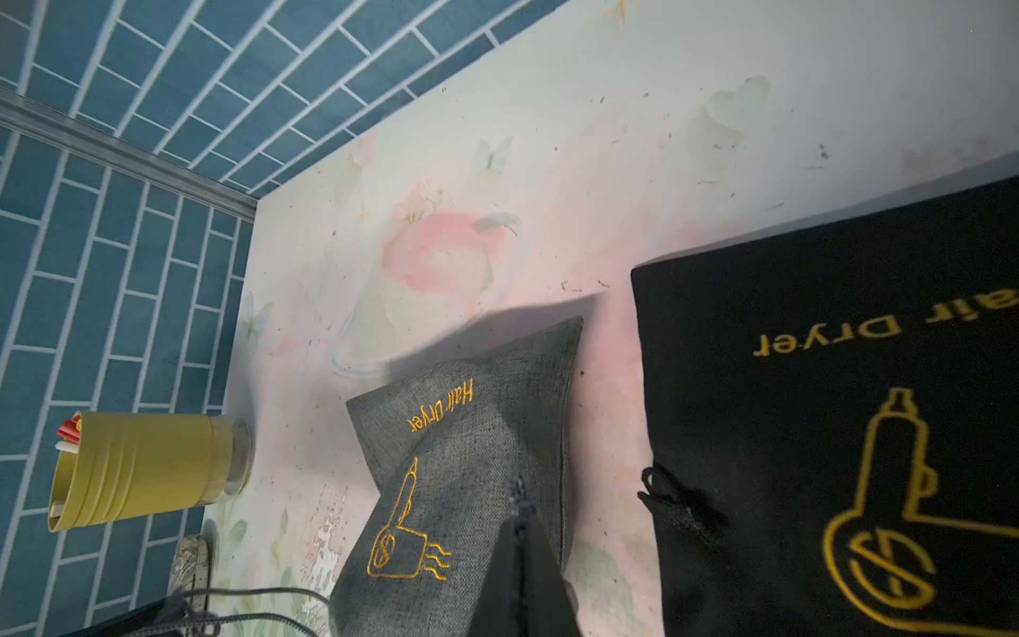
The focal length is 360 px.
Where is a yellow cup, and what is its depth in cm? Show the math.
Position in the image: (150, 463)
Edges: (138, 413), (155, 512)
Apparent size = sqrt((155 - 138)^2 + (512 - 413)^2) = 100 px
Real size: about 10.9 cm
Depth = focal length * real size / apparent size = 360 * 10.9 / 100 = 39.2 cm
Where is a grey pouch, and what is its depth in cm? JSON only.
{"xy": [461, 428], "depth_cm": 20.9}
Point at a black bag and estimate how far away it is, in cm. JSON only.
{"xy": [829, 343], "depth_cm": 14.9}
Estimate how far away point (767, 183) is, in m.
0.21
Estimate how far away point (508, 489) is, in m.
0.18
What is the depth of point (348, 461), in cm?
37.5
